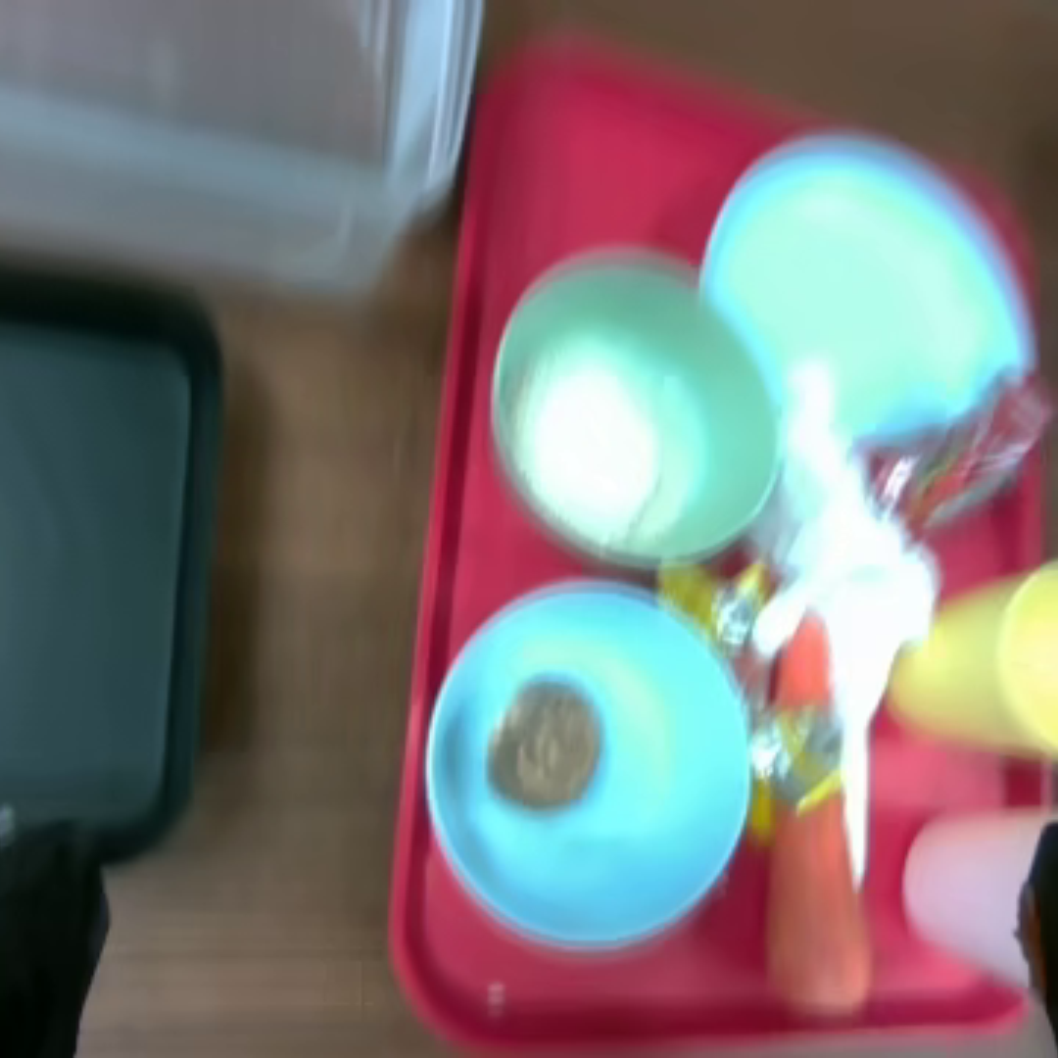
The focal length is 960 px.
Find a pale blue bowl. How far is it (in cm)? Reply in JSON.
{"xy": [586, 871], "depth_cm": 35.1}
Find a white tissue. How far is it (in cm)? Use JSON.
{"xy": [853, 571], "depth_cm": 37.5}
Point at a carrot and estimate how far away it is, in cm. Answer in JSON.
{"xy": [815, 927], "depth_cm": 35.3}
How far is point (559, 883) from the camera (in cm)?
34.3
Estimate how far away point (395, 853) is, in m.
0.33
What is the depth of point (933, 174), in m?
0.51
